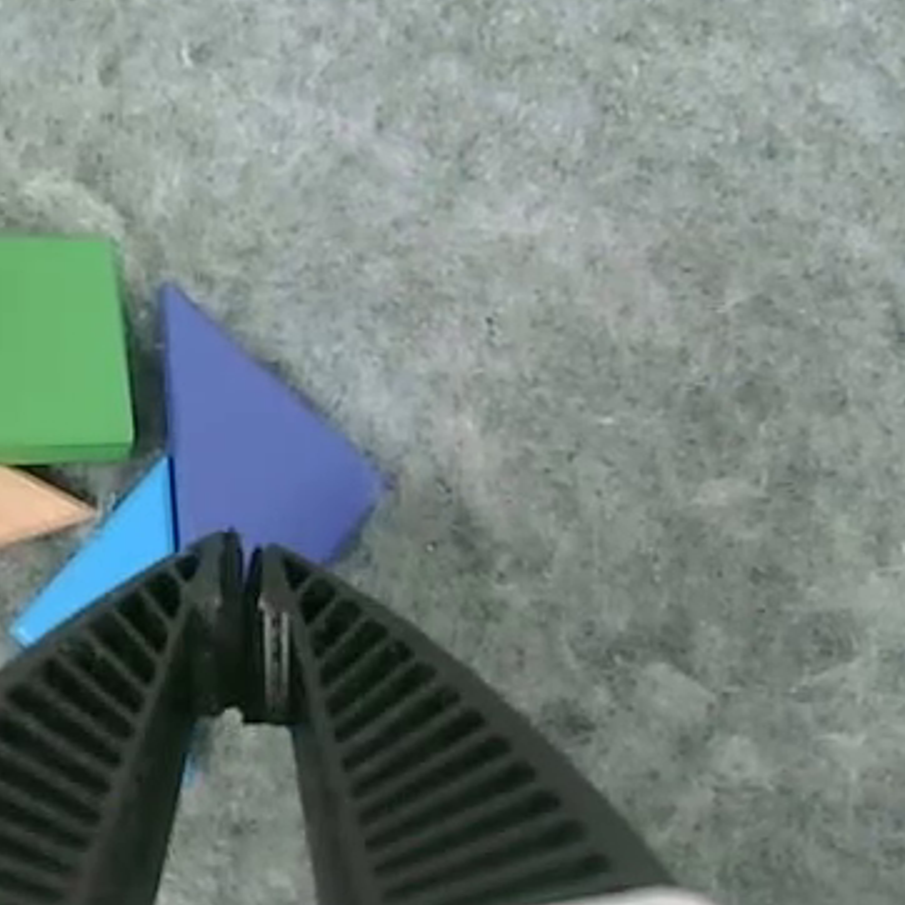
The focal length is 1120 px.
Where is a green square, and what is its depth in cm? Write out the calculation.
Location: (1, 323)
Endpoints: (7, 236), (7, 463)
Span in the image = 463 - 236 = 227 px
Real span: about 3.5 cm
Depth = focal length * real span / span in the image = 1120 * 3.5 / 227 = 17.3 cm
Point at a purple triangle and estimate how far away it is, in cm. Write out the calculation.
Location: (263, 468)
Endpoints: (175, 506), (283, 385)
Span in the image = sqrt((283 - 175)^2 + (506 - 385)^2) = 162 px
Real span: about 2.5 cm
Depth = focal length * real span / span in the image = 1120 * 2.5 / 162 = 17.3 cm
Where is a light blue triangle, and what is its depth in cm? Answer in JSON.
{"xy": [136, 536], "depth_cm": 16.8}
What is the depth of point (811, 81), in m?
0.221
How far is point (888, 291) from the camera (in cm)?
21.1
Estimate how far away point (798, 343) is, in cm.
20.5
